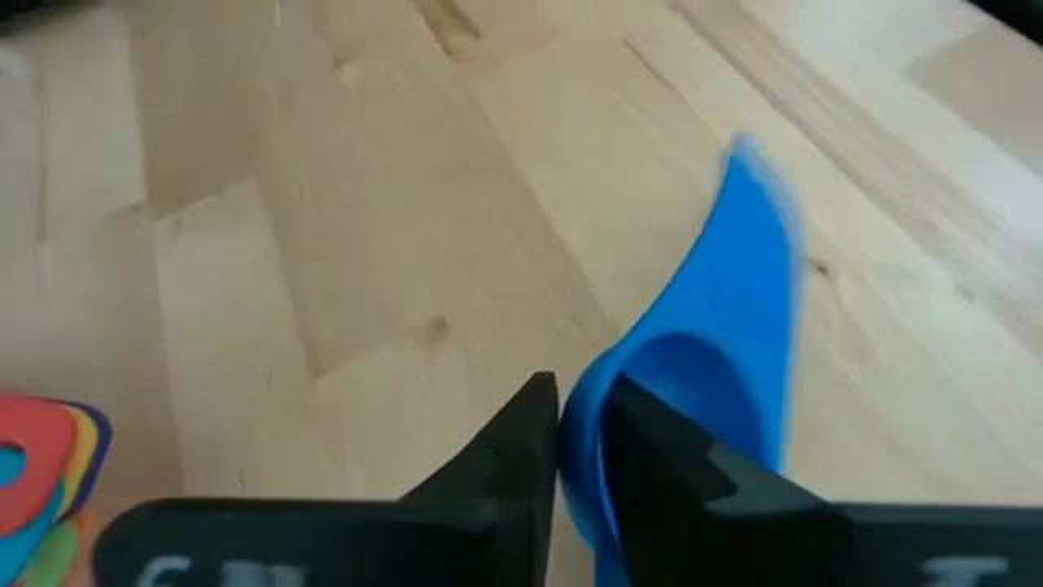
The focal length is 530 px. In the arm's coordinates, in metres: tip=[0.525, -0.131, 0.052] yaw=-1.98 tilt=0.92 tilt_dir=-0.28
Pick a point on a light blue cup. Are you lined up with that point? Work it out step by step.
Light blue cup: at (704, 351)
Going straight down, the gripper lands at: (589, 452)
Offset right in the image ≈ 0.028 m
Offset up in the image ≈ 0.009 m
Image right, in the arm's axes = (cos(yaw), sin(yaw)) = (cos(-1.98), sin(-1.98)) = (-0.398, -0.917)
Image up, in the arm's axes = (-sin(yaw), cos(yaw)) = (0.917, -0.398)
Move = offset right · image right + offset up · image up = 0.028 · (-0.398, -0.917) + 0.009 · (0.917, -0.398) = (-0.003, -0.029) m
Goal = tip + move = (0.525, -0.131) + (-0.003, -0.029) = (0.522, -0.160) m
Distance to move = √((-0.003)² + (-0.029)²) = 0.029 m
Lined up (within 0.02 m)? 0.029 ≥ 0.02, so no
